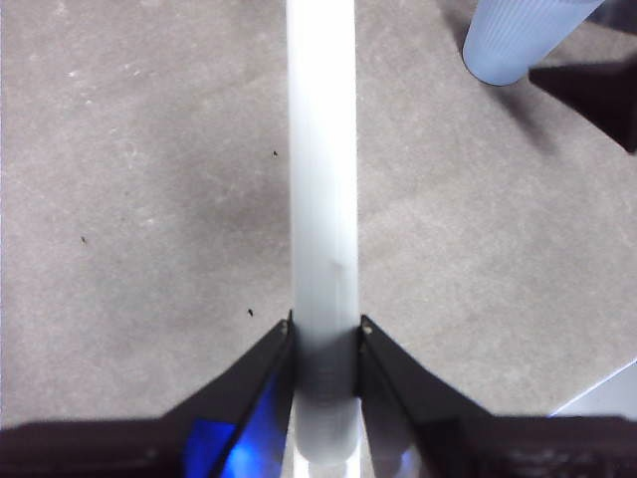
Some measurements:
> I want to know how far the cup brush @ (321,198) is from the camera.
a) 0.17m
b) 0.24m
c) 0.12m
c
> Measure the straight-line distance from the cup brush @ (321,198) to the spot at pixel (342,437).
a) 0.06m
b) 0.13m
a
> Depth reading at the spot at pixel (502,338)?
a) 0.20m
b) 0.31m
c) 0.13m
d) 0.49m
b
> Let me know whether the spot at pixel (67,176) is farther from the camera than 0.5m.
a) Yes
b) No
b
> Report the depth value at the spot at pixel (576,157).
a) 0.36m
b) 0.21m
a
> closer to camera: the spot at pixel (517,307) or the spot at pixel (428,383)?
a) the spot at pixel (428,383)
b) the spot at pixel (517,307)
a
